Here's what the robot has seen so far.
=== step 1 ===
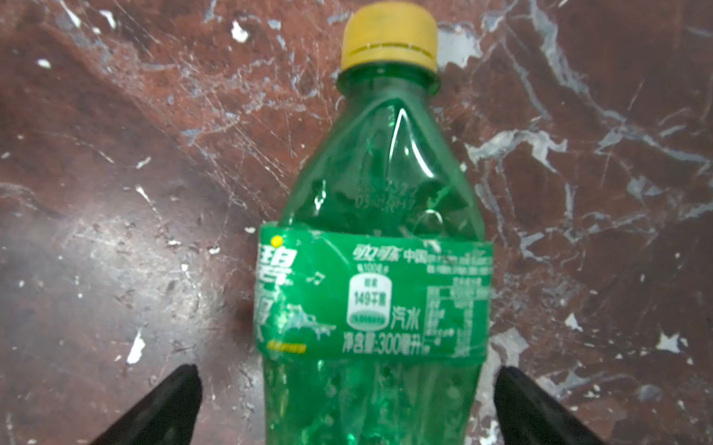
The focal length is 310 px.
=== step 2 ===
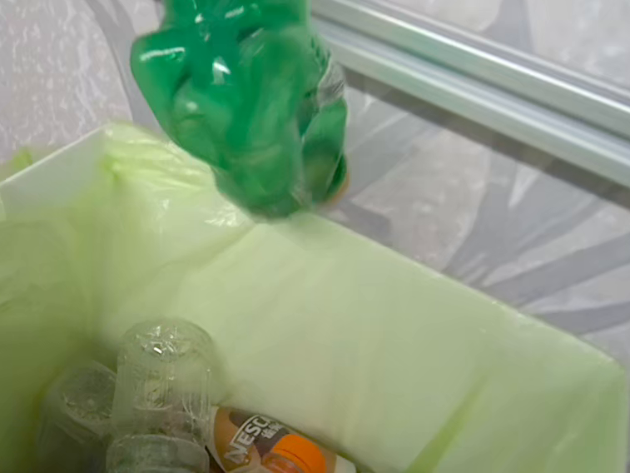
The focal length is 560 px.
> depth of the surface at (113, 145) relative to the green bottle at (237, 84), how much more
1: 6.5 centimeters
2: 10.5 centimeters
2
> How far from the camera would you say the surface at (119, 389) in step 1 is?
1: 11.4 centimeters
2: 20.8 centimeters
1
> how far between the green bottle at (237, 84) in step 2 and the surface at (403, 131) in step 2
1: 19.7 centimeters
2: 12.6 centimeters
1
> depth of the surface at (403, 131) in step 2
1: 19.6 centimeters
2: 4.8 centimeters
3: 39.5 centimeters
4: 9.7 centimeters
3
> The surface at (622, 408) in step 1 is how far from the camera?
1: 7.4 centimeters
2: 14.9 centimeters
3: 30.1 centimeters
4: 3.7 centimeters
2
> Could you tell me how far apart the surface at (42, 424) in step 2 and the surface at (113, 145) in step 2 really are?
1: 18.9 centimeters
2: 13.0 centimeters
1
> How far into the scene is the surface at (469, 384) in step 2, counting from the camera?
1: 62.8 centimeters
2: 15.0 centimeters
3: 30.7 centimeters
3
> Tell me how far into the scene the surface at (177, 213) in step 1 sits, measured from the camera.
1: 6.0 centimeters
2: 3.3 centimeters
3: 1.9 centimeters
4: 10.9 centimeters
4
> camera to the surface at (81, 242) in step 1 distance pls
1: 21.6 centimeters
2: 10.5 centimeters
2
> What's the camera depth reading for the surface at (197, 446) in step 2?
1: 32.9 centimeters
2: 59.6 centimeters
1
